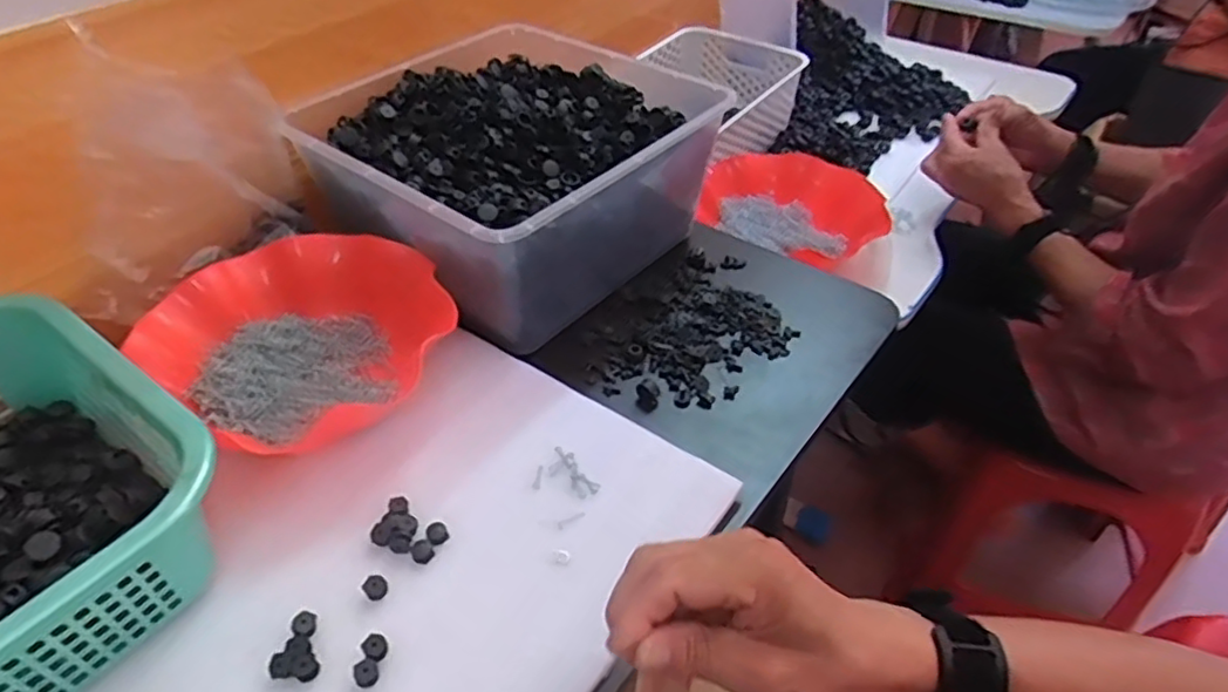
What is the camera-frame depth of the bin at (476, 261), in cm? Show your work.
Opposite edges: (297, 109), (677, 244)
Real span across the view ≈ 37.4 cm
Span in the image = √((677 - 297)² + (244 - 109)²) = 403 px
Focal length ≈ 730 px
Depth = focal length · real span / span in the image = 730 · 37.4 / 403 = 67.7 cm
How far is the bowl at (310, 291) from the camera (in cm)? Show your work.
Opposite edges: (132, 327), (458, 325)
Real span across the view ≈ 25.2 cm
Span in the image = √((458 - 132)² + (327 - 325)²) = 326 px
Depth = focal length · real span / span in the image = 730 · 25.2 / 326 = 56.4 cm
